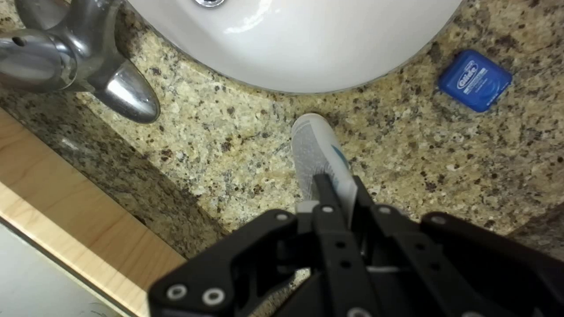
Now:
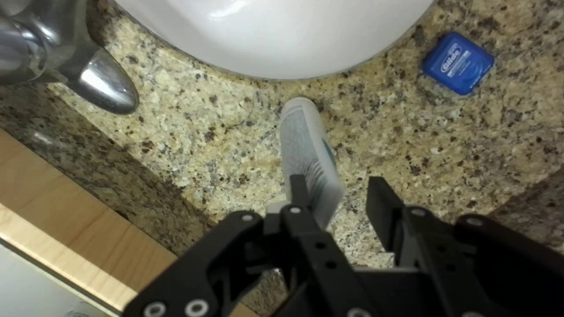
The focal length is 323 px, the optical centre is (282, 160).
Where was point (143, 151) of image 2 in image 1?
[162, 159]
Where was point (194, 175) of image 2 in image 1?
[210, 184]
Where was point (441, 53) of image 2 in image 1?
[457, 70]
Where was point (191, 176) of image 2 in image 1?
[207, 185]
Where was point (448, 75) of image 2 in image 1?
[465, 91]
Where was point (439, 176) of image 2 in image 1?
[455, 193]
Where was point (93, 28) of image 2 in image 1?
[120, 41]
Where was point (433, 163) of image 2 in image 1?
[449, 180]
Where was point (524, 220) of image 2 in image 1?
[545, 242]
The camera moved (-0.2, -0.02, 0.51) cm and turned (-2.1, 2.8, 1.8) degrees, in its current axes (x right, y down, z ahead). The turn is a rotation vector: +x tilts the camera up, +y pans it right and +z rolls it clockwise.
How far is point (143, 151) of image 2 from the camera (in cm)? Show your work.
In image 1: (162, 159)
Lens distortion: small
With the camera's turn undone = (162, 159) rotated by (2.1, -2.8, -1.8) degrees = (143, 151)
Disparity in x = 143 - 143 = 0 px, too small to triangulate
Estimated depth ~ 34.7 cm
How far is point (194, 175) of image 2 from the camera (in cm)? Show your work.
In image 1: (210, 184)
Lens distortion: small
With the camera's turn undone = (210, 184) rotated by (2.1, -2.8, -1.8) degrees = (194, 175)
Disparity in x = 194 - 194 = 0 px, too small to triangulate
Estimated depth ~ 35.8 cm
